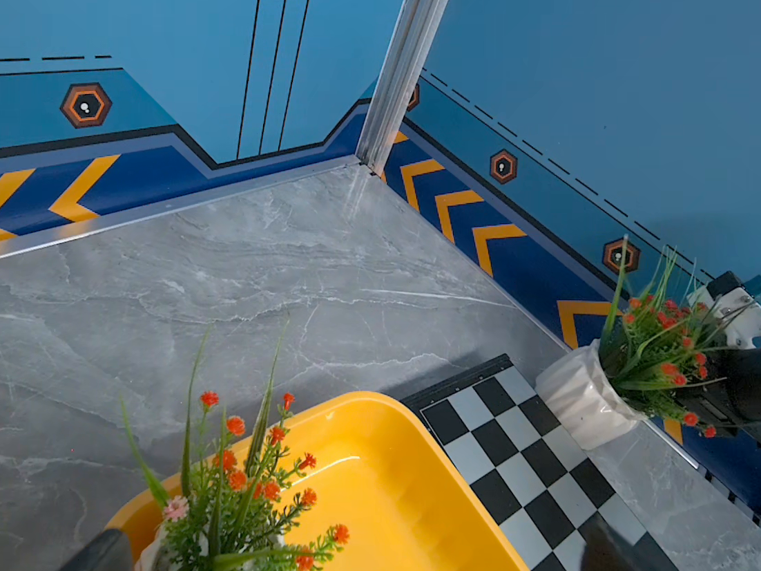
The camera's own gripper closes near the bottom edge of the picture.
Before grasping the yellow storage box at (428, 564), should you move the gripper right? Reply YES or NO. YES
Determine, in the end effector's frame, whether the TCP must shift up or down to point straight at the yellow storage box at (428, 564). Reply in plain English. In the tool frame, the vertical direction toward the yellow storage box at (428, 564) is down.
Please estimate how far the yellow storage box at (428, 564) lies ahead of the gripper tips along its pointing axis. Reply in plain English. The approach depth from the fingertips to the yellow storage box at (428, 564) is about 7 inches.
